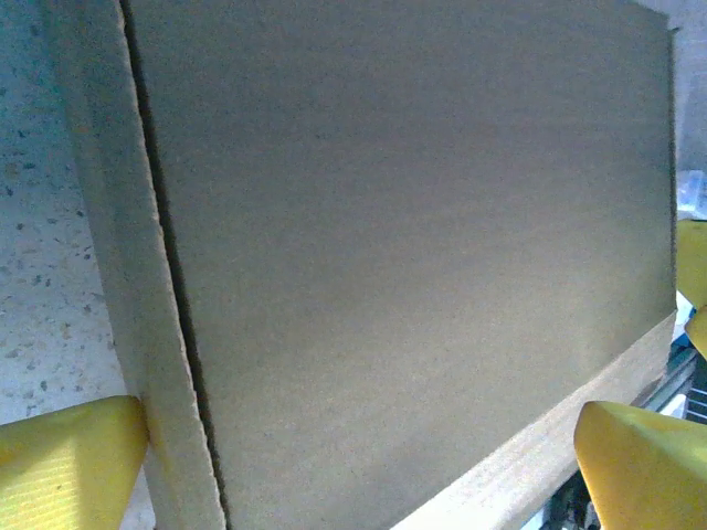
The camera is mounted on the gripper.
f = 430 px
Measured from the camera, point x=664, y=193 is 25.6 cm away.
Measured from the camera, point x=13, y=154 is 10.8 cm away.
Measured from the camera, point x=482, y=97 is 17.2 cm away.
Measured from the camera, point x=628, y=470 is 7.6 cm away.
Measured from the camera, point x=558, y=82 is 20.2 cm away.
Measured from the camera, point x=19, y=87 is 10.6 cm away.
